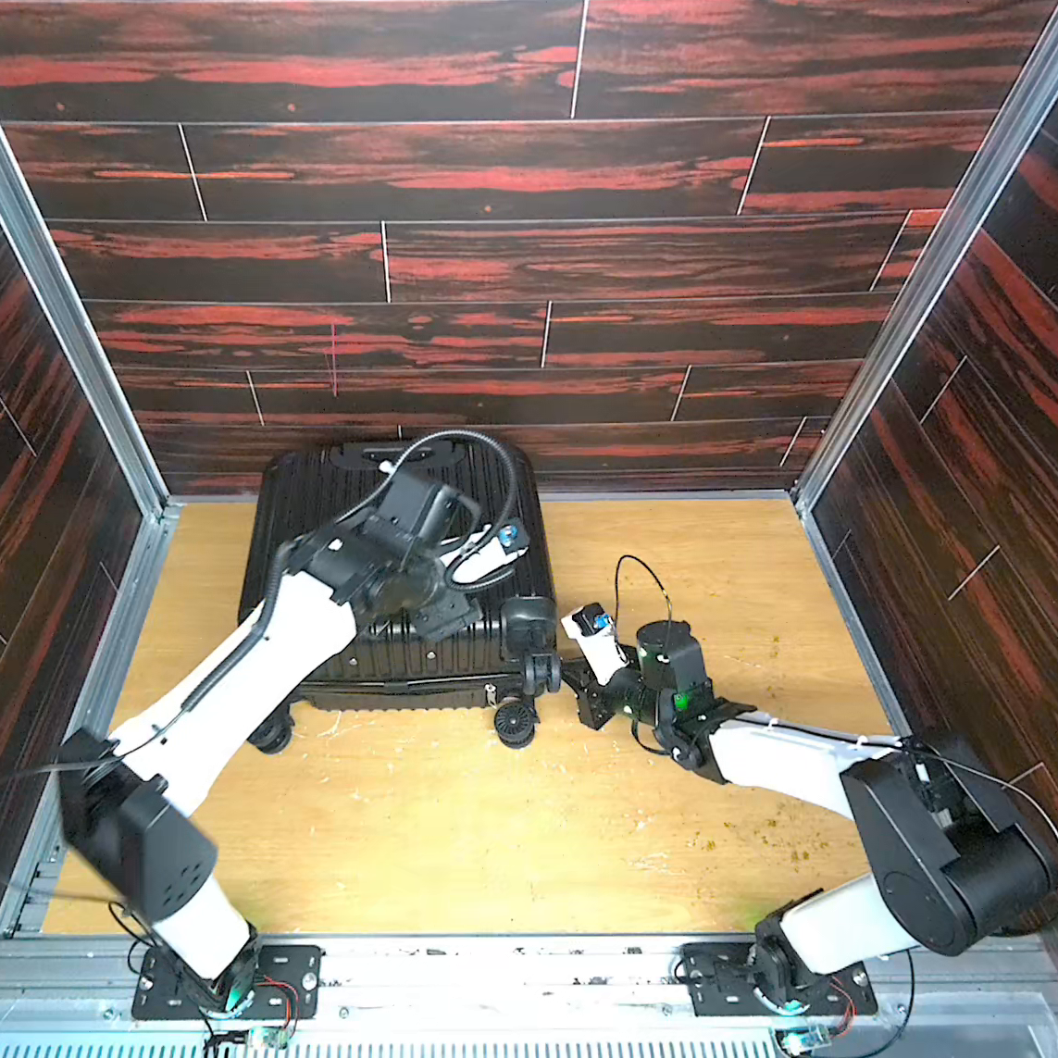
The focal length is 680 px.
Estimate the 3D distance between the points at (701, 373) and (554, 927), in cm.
80.8
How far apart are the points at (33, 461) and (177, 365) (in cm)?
25.3
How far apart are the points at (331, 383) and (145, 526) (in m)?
0.48
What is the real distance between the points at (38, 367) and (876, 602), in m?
1.28
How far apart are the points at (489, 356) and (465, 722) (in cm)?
53.8
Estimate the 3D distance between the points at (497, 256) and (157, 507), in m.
0.76
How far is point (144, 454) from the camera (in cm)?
118.3
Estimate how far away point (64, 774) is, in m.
0.44
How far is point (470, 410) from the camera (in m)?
1.09
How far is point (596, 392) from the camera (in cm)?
107.1
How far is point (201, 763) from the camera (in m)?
0.45
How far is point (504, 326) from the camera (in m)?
0.97
